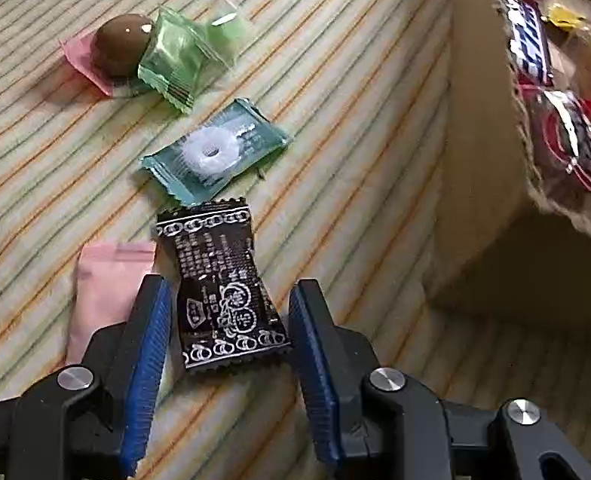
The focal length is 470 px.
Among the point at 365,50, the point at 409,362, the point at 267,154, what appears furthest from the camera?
the point at 365,50

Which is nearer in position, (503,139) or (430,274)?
(503,139)

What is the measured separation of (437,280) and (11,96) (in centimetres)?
16.3

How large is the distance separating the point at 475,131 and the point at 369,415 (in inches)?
3.23

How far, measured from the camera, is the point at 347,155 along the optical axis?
0.513ft

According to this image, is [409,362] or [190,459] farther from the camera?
[409,362]

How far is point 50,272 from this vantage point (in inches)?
4.84

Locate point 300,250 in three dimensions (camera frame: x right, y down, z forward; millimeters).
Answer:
(2, 3, 140)

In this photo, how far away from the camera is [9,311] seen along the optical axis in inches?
4.54

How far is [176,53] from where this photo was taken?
0.502 ft

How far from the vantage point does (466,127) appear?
0.133 meters

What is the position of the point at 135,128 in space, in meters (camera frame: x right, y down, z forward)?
(-0.055, -0.038, 0.149)

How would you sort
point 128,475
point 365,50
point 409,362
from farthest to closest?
1. point 365,50
2. point 409,362
3. point 128,475

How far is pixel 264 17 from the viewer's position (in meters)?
0.179

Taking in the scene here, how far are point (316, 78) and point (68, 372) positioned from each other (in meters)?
0.136

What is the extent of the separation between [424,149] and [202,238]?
8.6cm

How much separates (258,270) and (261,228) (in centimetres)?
2.0

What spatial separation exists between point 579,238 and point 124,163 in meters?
0.132

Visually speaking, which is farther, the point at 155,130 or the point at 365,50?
the point at 365,50

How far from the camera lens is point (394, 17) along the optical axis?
0.627ft

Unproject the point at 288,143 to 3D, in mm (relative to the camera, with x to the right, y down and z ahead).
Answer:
(-2, -32, 155)

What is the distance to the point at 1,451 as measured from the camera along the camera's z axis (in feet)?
0.199

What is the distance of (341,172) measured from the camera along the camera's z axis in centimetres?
15.3
